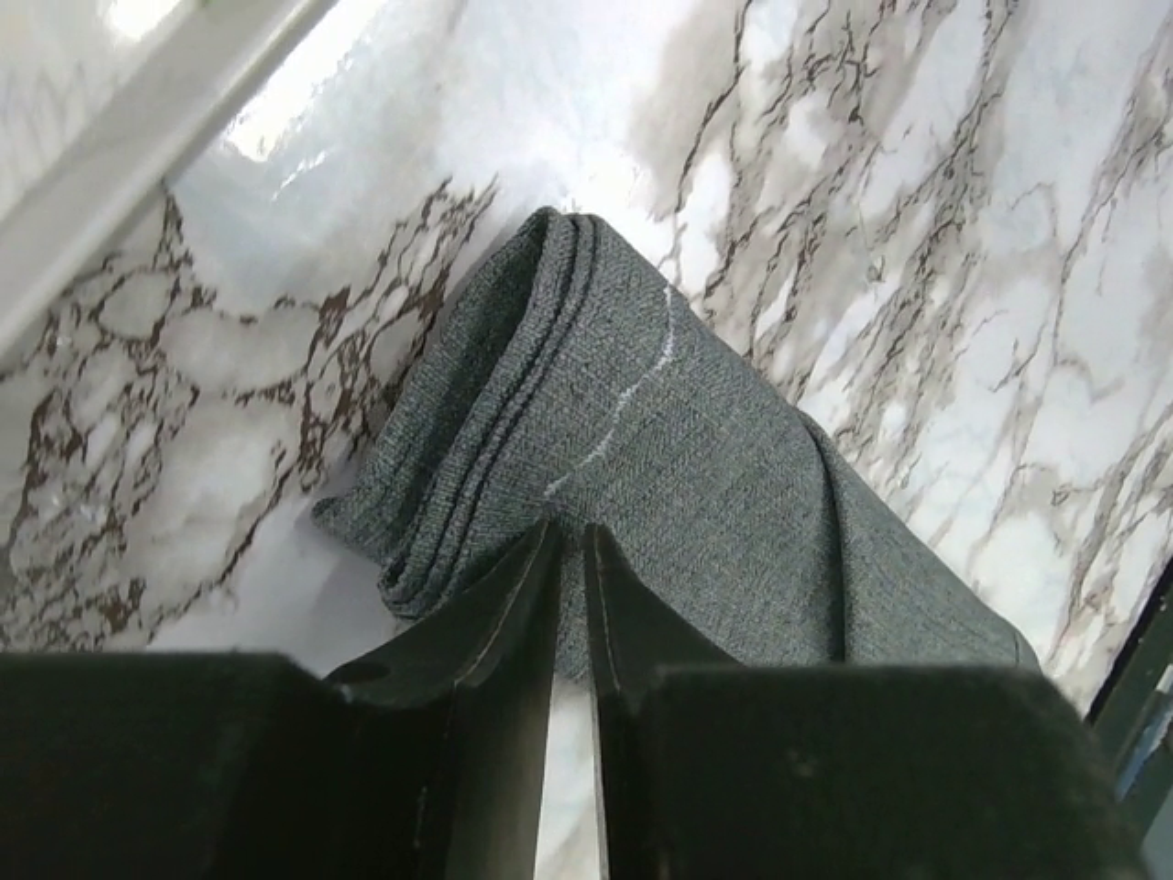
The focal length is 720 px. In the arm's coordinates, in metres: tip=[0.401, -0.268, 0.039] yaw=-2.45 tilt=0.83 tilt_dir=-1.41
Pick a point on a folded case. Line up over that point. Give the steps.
Folded case: pixel (697, 459)
Where the gripper would land: (525, 517)
Gap right in the picture ≈ 0.029 m
Gap up in the picture ≈ 0.015 m
Picture right, in the arm's axes = (cos(yaw), sin(yaw)) = (cos(-2.45), sin(-2.45)) = (-0.770, -0.638)
Picture up, in the arm's axes = (-sin(yaw), cos(yaw)) = (0.638, -0.770)
Move = gap right × picture right + gap up × picture up = 0.029 × (-0.770, -0.638) + 0.015 × (0.638, -0.770) = (-0.013, -0.030) m
Target = tip + move = (0.401, -0.268) + (-0.013, -0.030) = (0.388, -0.298) m
Length of the move = √((-0.013)² + (-0.030)²) = 0.033 m
Lined up before moving (within 0.02 m)? 0.033 ≥ 0.02, so no
